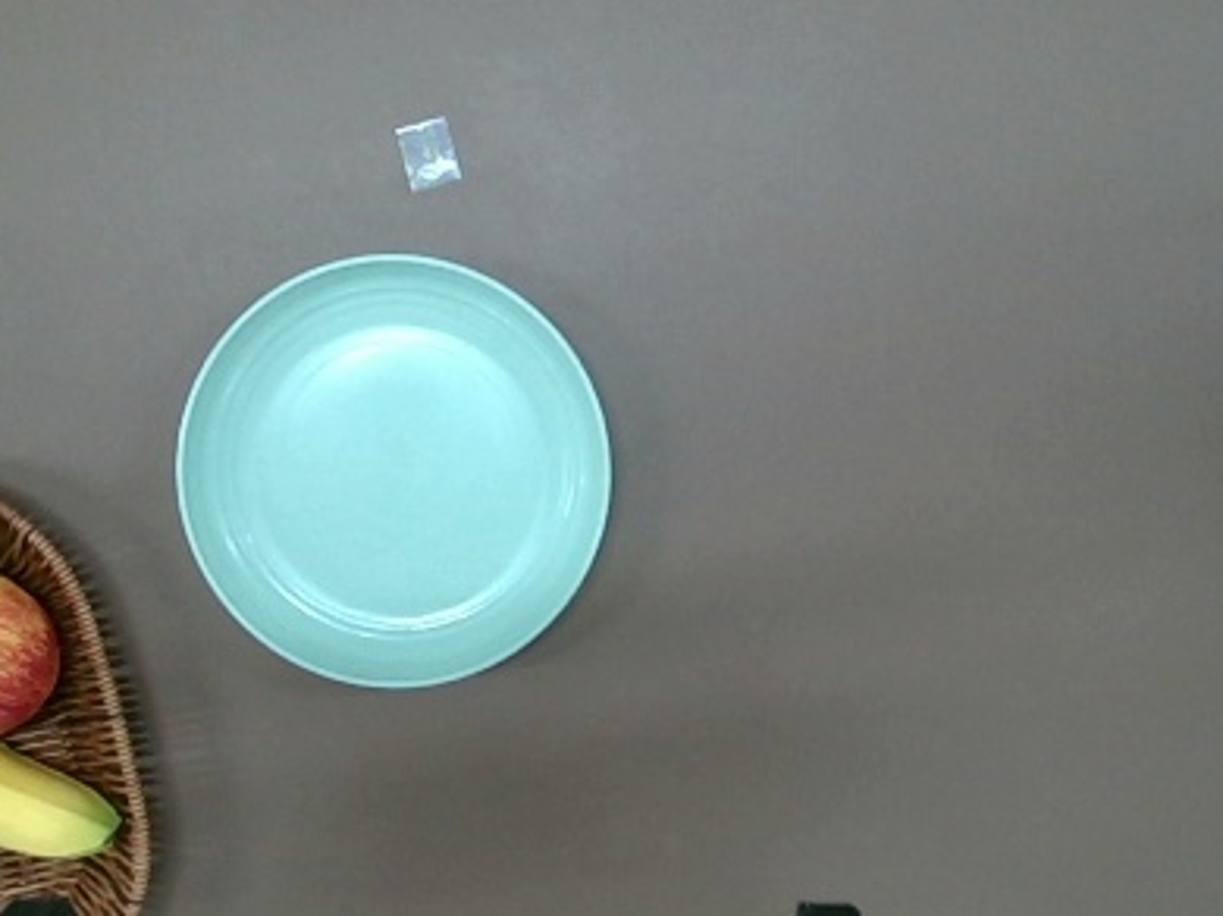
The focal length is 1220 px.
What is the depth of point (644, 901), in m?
0.60
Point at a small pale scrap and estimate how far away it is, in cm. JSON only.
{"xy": [424, 142], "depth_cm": 56.1}
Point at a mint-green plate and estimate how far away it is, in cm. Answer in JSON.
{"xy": [390, 440], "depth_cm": 56.9}
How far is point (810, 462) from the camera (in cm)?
57.3
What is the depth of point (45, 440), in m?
0.58
